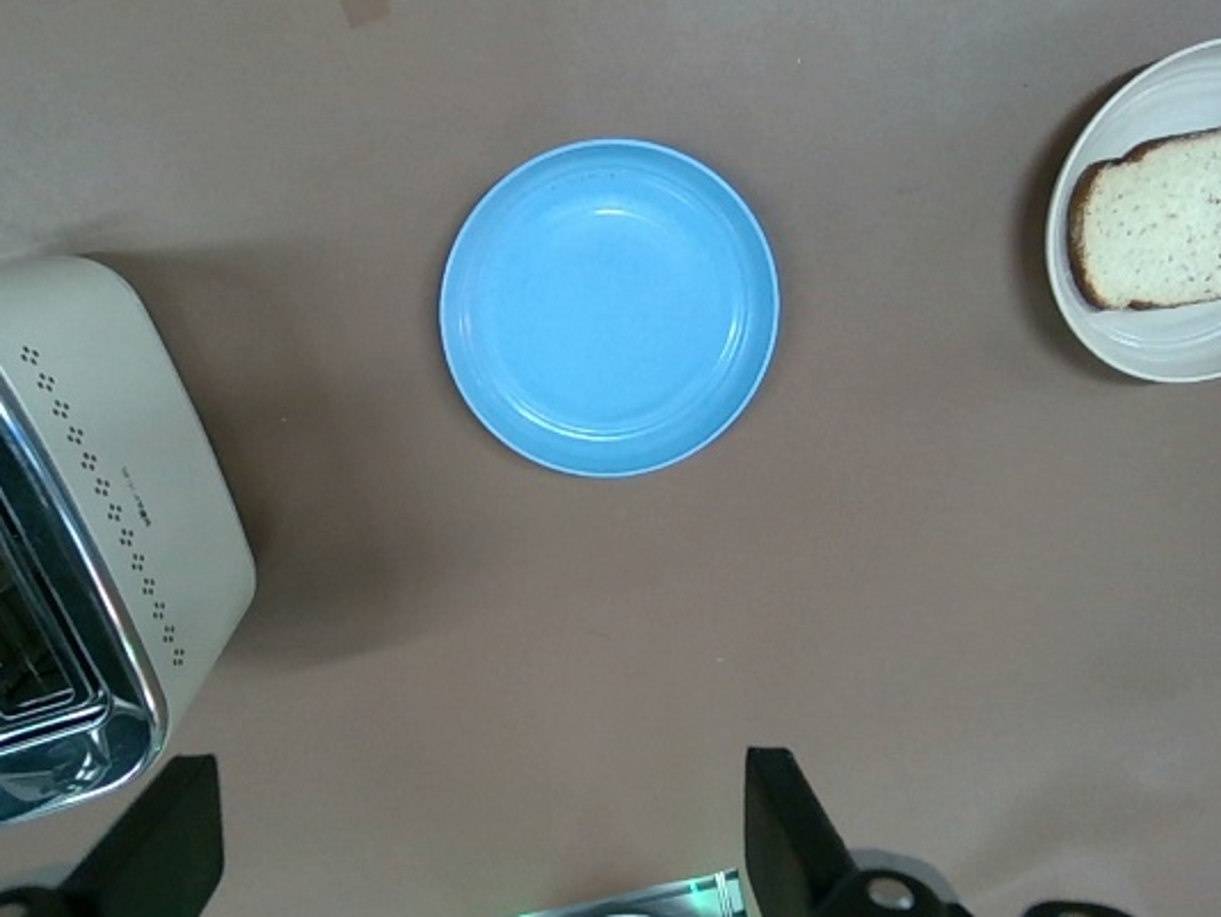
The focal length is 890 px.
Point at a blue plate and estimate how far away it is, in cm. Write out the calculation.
Location: (611, 296)
Edge pixels: (489, 427), (728, 188)
Size in the image = √((728 − 489)² + (427 − 188)²) = 338 px
Actual size ≈ 19.7 cm
Distance = focal length × actual size ÷ size in the image = 890 × 19.7 ÷ 338 = 51.9 cm
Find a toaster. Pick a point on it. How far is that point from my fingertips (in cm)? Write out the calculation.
Where the fingertips would meet: at (489, 768), depth ≈ 16.4 cm
Toaster: at (1, 417), depth ≈ 36.1 cm
Ahead = object depth − fingertip depth = 36.1 − 16.4 = 19.7 cm
Right of the fingertips ≈ -21.3 cm
Down from the fingertips ≈ -6.9 cm
Straight-line distance = √(ahead² + right² + down²) = √(19.7² + (-21.3)² + (-6.9)²) = 29.8 cm
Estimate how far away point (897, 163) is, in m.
0.523
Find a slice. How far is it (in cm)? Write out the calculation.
Location: (1169, 218)
Edge pixels: (1161, 139), (1188, 302)
Size in the image = √((1188 − 1161)² + (302 − 139)²) = 165 px
Actual size ≈ 10.0 cm
Distance = focal length × actual size ÷ size in the image = 890 × 10.0 ÷ 165 = 53.9 cm
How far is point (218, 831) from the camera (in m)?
0.151
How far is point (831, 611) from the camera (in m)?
0.607
